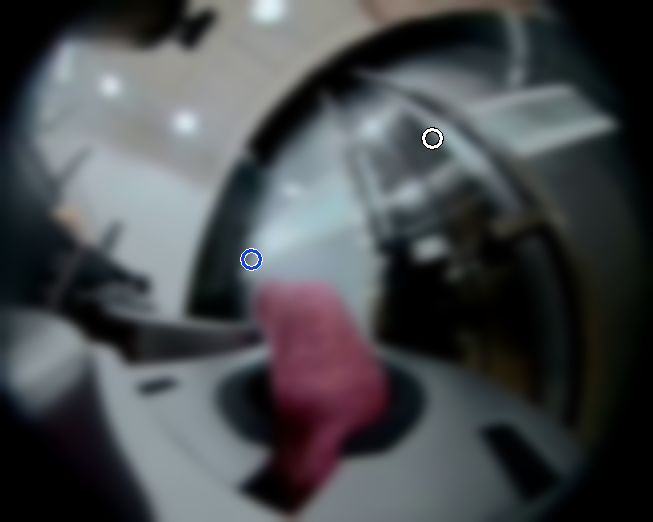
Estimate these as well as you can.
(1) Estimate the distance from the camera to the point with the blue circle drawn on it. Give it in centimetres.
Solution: 67.3 centimetres
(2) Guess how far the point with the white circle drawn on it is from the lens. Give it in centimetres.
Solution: 25.5 centimetres
